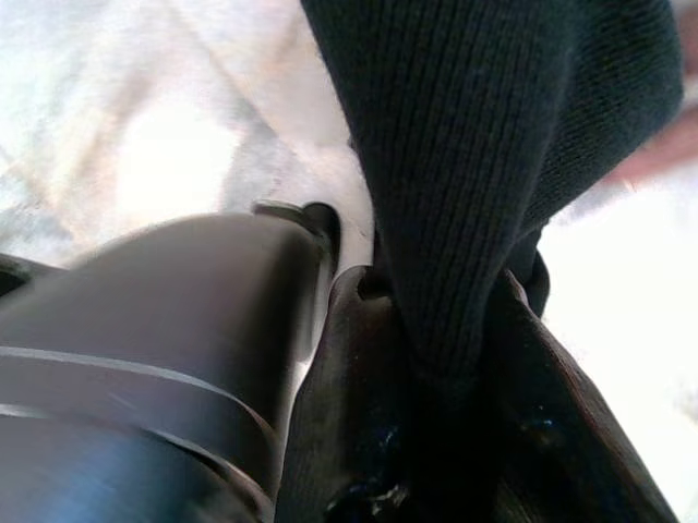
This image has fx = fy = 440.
How far is point 47,70 from where the picture was taken in inches?
23.6 inches

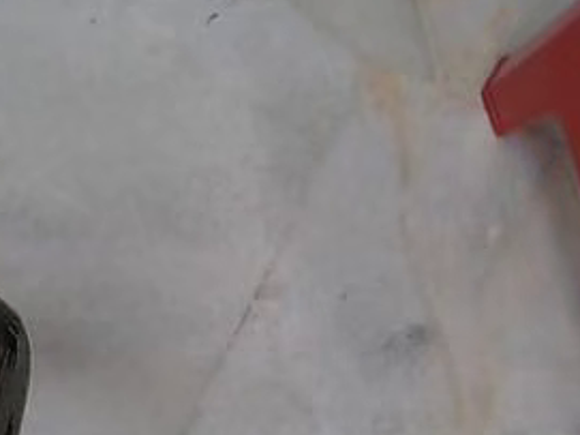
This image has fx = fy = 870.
How far is point 352,386 from where the picture was taken in inches?
24.7 inches

